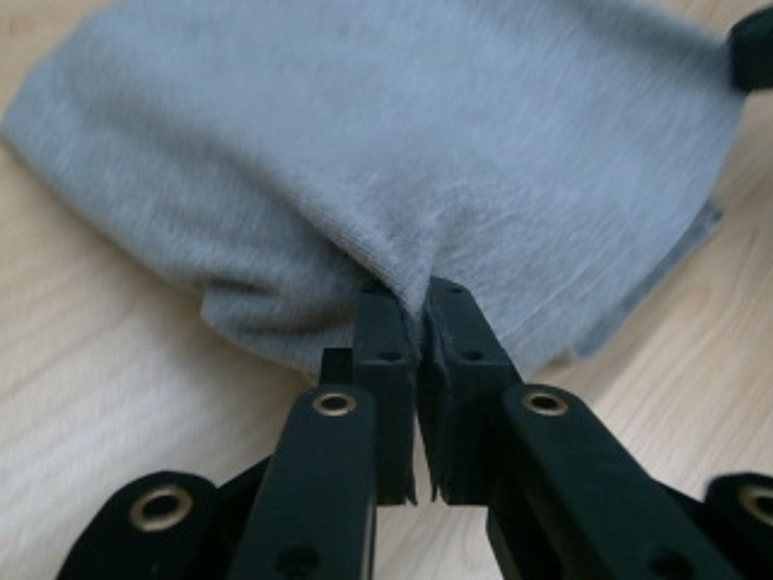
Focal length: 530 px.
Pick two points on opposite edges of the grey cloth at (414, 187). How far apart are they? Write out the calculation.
True size: about 22.6 cm
Endpoints: (54, 187), (711, 187)
Apparent size = 711 - 54 = 657 px
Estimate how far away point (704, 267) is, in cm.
22.3
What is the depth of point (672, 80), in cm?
19.9
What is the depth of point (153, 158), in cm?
16.9
